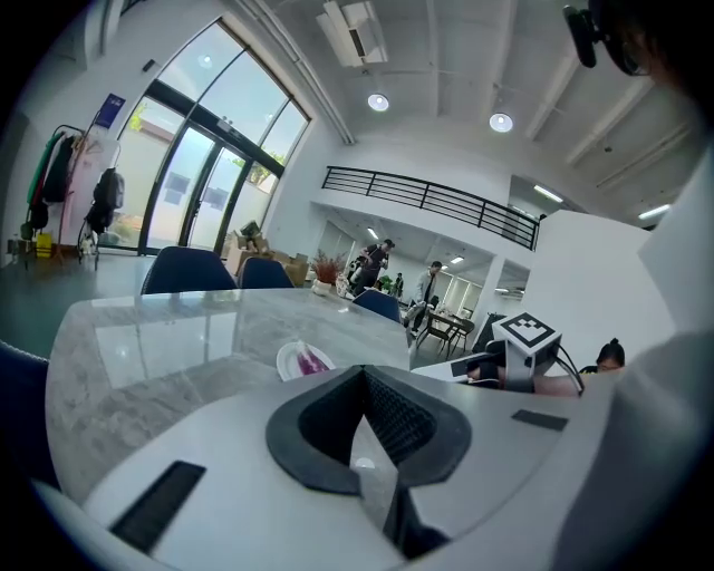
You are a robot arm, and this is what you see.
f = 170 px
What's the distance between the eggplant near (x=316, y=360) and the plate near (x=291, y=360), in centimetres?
7.7 centimetres.
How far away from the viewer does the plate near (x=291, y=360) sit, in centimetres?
34.8 centimetres.
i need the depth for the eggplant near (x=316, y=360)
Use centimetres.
31.6 centimetres.
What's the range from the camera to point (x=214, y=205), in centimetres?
259.6 centimetres.
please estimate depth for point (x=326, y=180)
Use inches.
187.7 inches.
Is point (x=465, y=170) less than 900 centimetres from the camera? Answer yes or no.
Yes.
